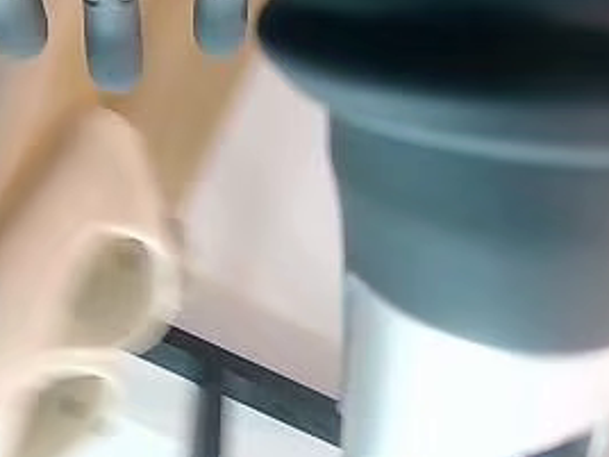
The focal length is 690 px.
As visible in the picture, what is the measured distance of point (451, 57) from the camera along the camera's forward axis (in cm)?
5.3

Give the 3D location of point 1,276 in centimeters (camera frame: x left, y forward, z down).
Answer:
(9.5, 20.5, 1.5)

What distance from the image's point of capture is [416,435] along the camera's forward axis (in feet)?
0.243

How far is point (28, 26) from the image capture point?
0.533 feet

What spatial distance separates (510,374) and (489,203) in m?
0.017

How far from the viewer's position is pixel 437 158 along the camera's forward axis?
5.7cm

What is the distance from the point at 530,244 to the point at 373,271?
15 mm

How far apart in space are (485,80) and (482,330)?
23 millimetres

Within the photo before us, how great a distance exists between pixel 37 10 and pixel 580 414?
146mm

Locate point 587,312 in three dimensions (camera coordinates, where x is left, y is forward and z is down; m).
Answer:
(-0.022, 0.061, 0.006)

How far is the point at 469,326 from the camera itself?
2.52 inches

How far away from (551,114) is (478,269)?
15 millimetres

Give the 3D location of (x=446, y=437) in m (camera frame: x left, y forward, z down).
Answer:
(-0.013, 0.072, 0.020)

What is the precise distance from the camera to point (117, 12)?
150 millimetres

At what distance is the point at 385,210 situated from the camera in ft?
0.206

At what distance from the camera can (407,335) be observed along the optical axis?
0.224 ft

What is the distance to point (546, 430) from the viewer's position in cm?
6.9
